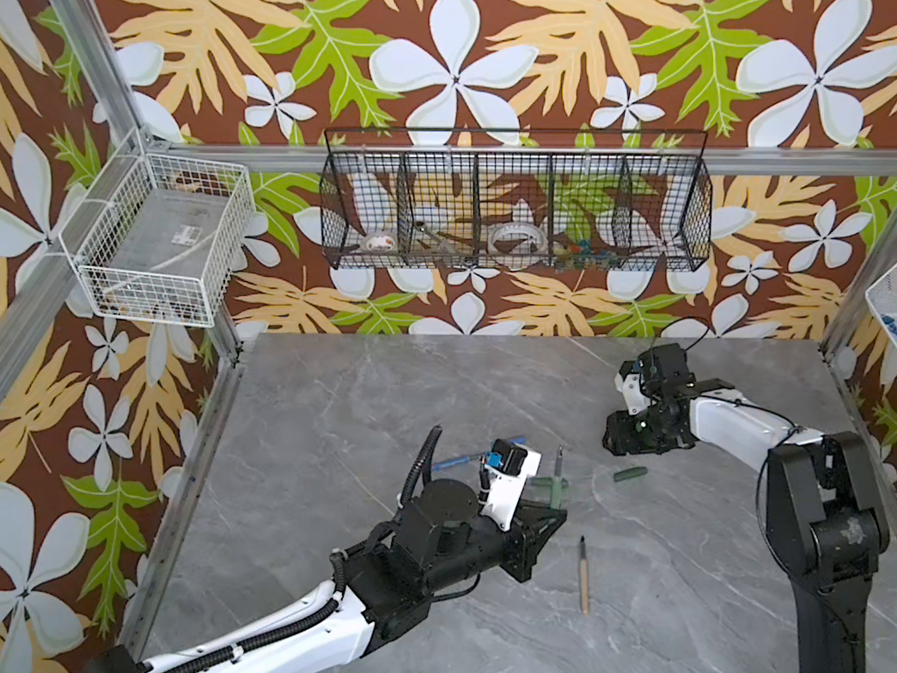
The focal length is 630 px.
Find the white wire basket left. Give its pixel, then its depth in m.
(160, 238), 0.874 m
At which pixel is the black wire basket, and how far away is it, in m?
(406, 198), 0.986 m
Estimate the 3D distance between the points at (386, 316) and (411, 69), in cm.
47.1
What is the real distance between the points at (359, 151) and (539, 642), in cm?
75.2
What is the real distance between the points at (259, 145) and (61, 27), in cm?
25.9
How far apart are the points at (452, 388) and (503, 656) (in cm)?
49.1
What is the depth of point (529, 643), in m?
0.873
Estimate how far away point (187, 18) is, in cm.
81.3
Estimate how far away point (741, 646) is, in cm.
87.0
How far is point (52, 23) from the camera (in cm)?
78.1
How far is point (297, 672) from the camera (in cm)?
51.8
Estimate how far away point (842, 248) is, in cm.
109.2
